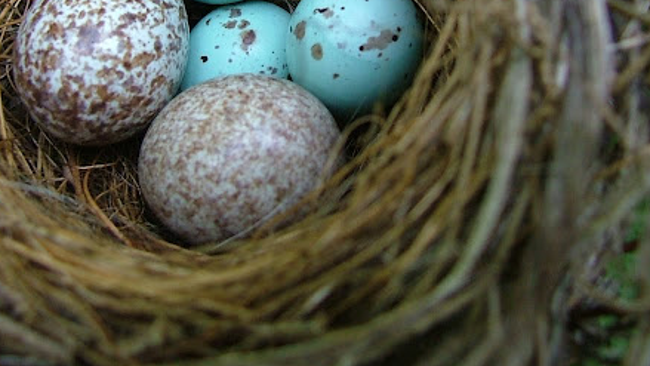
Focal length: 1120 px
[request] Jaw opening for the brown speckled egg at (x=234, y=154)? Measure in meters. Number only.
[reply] 0.015
